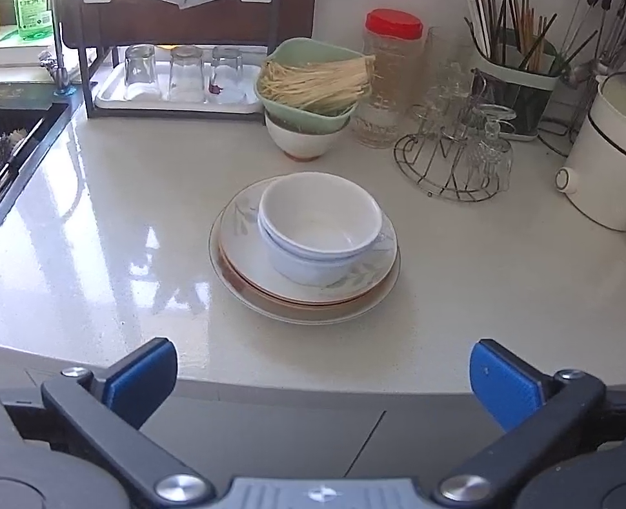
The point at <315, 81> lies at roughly 58 cm from the camera.
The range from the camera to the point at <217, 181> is 61 cm.
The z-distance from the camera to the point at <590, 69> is 68 cm.
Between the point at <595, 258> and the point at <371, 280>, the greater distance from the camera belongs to the point at <595, 258>.
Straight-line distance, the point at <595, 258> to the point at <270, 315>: 47 cm.
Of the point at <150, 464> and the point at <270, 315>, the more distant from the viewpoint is the point at <270, 315>.
